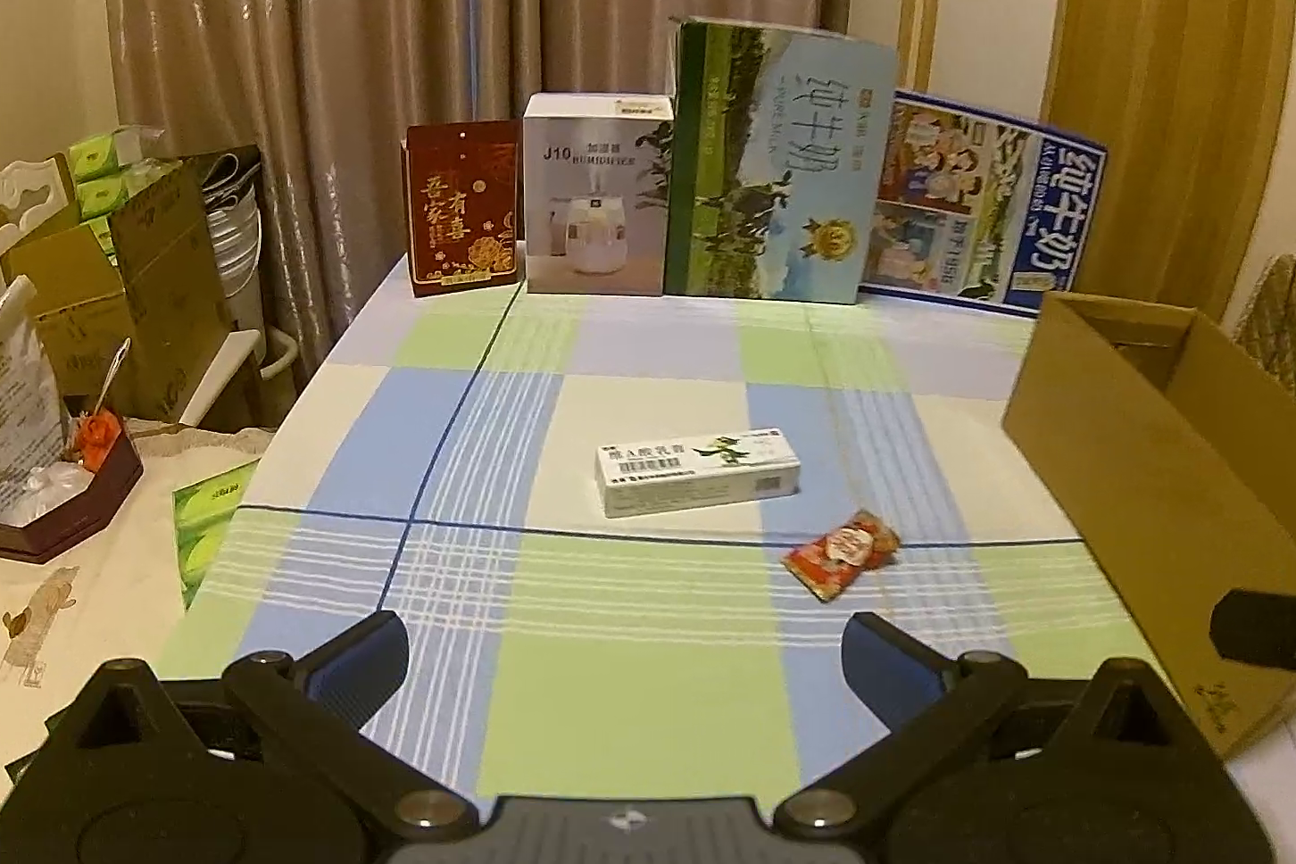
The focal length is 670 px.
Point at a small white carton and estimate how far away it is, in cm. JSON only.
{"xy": [666, 475], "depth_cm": 40.2}
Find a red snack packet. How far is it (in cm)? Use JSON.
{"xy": [829, 564], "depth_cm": 37.5}
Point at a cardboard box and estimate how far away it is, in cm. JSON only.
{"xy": [1196, 479], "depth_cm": 28.4}
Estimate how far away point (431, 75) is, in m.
1.27
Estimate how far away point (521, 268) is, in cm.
65.3
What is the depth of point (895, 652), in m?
0.11
